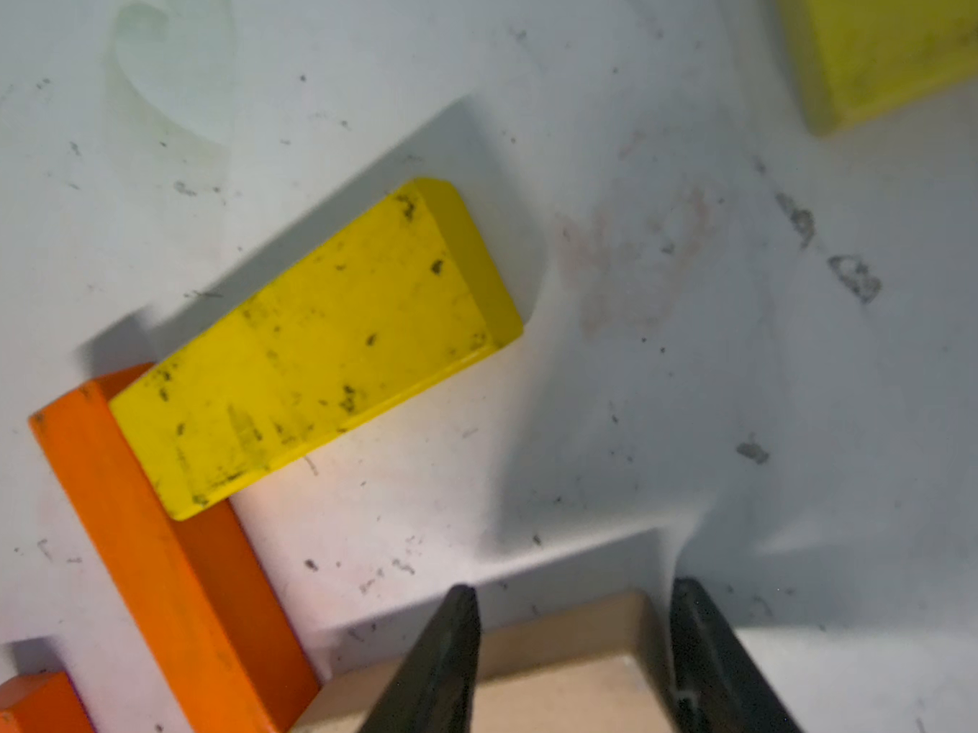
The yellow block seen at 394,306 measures 2.9cm across.
